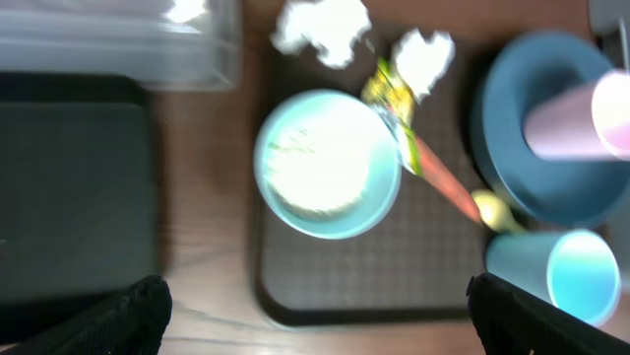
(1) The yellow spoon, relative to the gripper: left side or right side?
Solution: right
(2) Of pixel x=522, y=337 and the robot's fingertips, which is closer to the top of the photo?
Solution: the robot's fingertips
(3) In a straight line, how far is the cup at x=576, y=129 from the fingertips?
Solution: 32.5 cm
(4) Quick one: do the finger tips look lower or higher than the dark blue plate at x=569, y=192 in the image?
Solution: lower
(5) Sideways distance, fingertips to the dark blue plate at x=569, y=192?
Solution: right 28.6 cm
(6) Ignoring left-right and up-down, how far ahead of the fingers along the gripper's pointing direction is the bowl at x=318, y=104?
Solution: 20.3 cm
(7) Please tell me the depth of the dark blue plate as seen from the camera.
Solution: 35.8 cm
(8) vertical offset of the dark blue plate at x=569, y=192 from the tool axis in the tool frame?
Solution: down 10.0 cm
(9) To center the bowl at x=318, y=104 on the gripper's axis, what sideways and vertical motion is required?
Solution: right 0.2 cm, then up 0.9 cm
